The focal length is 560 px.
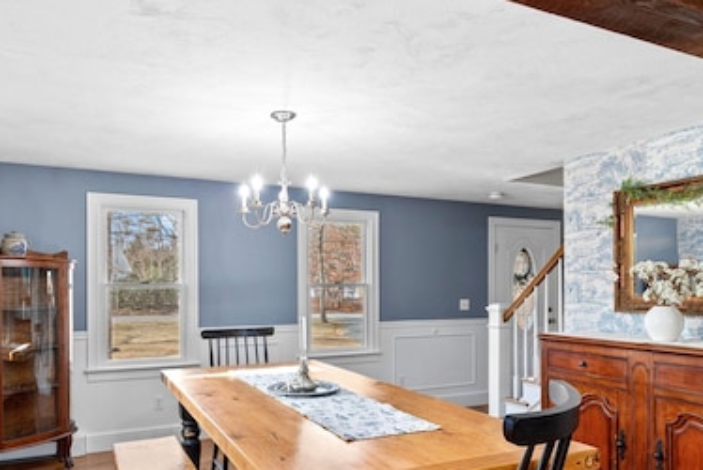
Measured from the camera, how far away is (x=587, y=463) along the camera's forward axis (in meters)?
1.79

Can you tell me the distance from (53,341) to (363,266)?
112 inches

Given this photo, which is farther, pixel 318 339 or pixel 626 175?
pixel 318 339

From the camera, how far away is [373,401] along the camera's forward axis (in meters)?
2.51

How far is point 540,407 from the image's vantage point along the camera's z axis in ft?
12.4

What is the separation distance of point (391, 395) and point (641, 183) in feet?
6.94

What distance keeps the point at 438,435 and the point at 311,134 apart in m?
2.04

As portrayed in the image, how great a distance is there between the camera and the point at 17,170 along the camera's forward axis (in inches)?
165

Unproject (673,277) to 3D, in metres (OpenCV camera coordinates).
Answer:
(1.74, 0.24, 3.07)

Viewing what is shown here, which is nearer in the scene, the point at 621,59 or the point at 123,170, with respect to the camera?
the point at 621,59

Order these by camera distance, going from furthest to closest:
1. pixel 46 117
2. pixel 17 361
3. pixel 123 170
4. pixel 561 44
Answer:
pixel 123 170, pixel 17 361, pixel 46 117, pixel 561 44

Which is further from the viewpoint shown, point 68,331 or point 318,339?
point 318,339

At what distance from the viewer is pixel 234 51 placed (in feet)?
7.37

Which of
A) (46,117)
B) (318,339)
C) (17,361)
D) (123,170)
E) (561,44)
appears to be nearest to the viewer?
(561,44)

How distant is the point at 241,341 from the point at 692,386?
324 cm

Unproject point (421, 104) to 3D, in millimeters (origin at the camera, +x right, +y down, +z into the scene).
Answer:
(354, -652, 2909)

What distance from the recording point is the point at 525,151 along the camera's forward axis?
153 inches

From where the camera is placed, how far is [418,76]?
2528 millimetres

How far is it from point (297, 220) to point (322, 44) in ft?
10.1

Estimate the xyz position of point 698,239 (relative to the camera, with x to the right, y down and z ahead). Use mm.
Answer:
(1949, 35, 3211)

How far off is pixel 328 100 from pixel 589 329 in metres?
2.42

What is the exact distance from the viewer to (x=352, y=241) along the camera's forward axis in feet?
18.3

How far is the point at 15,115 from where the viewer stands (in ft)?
9.92
